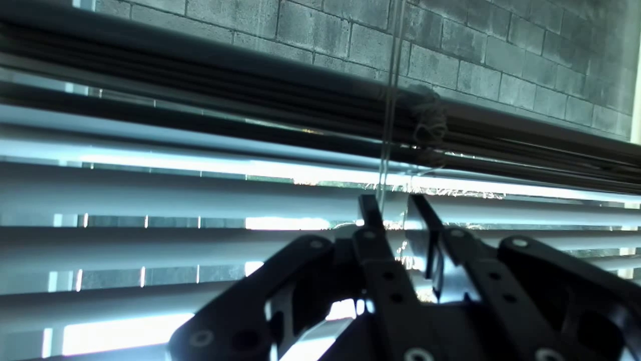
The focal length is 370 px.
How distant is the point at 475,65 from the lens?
7.579 feet

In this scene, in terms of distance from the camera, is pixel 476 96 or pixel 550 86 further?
pixel 550 86

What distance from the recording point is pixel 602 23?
290.5 centimetres

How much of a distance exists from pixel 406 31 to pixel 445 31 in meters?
0.300

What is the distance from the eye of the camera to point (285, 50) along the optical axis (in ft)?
5.616

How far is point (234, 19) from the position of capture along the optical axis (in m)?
1.591

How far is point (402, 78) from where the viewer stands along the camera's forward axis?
2054 millimetres

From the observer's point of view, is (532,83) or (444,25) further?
(532,83)

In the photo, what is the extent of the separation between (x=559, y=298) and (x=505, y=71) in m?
2.702

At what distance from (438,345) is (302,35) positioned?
1.830 metres

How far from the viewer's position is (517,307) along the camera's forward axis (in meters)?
0.085

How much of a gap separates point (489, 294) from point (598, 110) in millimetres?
3713

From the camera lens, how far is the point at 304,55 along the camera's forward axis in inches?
69.29

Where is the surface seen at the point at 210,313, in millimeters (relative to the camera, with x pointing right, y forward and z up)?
(-27, 90, -32)

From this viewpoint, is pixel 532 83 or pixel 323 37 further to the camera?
pixel 532 83

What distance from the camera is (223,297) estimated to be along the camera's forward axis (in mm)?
95

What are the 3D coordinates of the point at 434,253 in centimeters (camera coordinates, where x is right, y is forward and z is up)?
(4.1, 13.5, -2.7)
